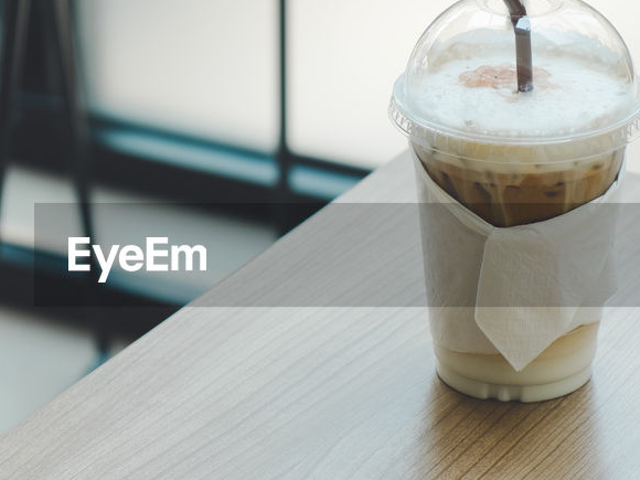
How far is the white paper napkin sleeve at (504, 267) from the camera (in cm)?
119.5
